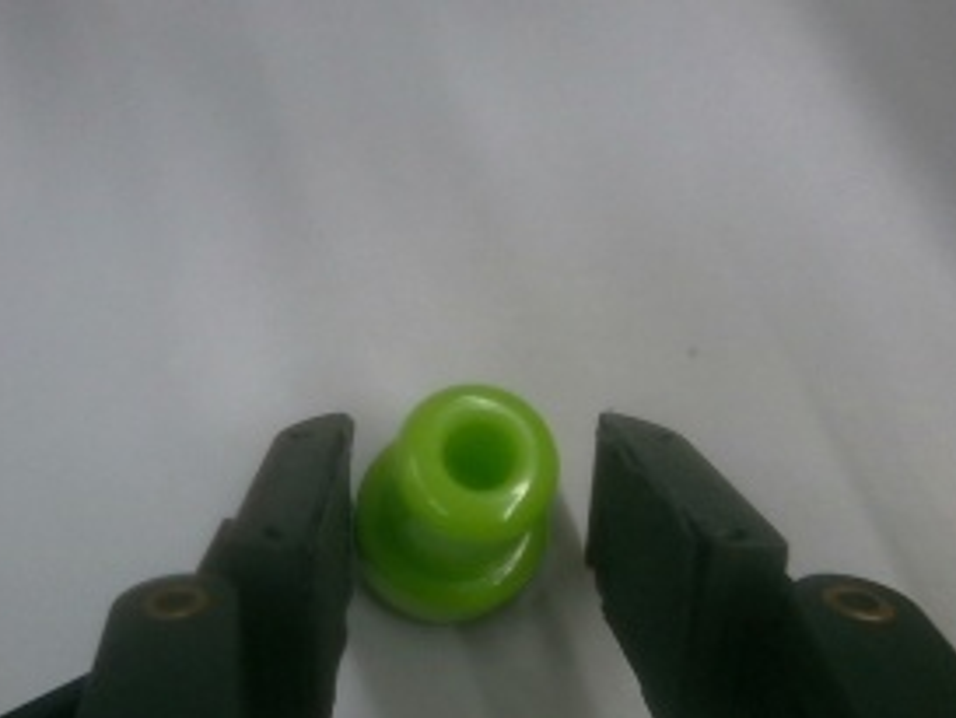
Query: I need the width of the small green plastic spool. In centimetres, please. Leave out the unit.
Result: 2.0
